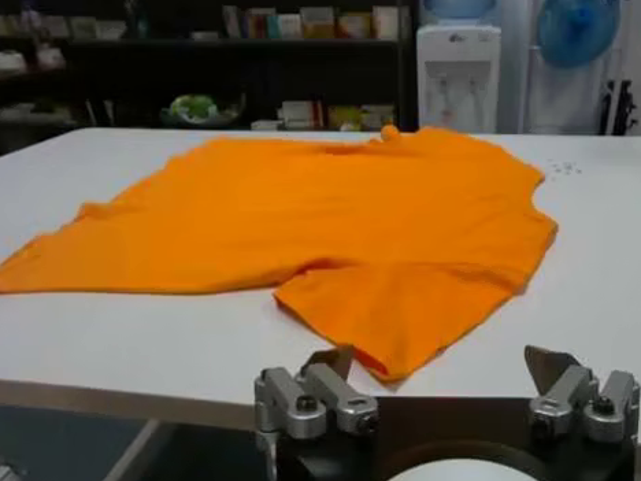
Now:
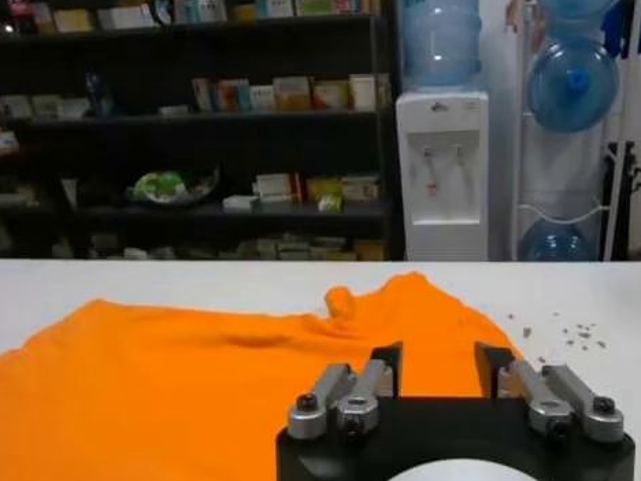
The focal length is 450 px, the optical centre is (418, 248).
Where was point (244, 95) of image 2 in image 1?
[272, 24]
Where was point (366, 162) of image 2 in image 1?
[384, 94]
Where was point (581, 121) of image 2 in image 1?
[584, 54]
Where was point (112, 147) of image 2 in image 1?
[145, 71]
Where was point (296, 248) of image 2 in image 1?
hidden
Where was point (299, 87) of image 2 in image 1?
[324, 16]
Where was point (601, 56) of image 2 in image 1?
out of view
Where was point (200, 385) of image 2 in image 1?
[308, 185]
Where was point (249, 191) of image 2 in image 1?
[275, 116]
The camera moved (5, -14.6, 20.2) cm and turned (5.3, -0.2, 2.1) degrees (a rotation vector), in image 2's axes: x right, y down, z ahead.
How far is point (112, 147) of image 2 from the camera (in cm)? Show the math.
Match in image 1: (145, 71)
Lens distortion: small
Without the rotation = (145, 71) rotated by (-5.3, 0.2, -2.1) degrees = (150, 127)
Disparity in x = 150 − 112 = 38 px
Pixels from centre = 150 − 418 = -268 px
Depth = (focal length × move right − pixels from centre × move ahead) / disparity = (450 × 5 − (-268) × 20.2) / 38 = (2250 − (-5413.6)) / 38 = 7663.6 / 38 = 201.7 cm
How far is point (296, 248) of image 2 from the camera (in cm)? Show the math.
Match in image 1: hidden, so can't triangulate
Depth by eye ≈ 199.1 cm
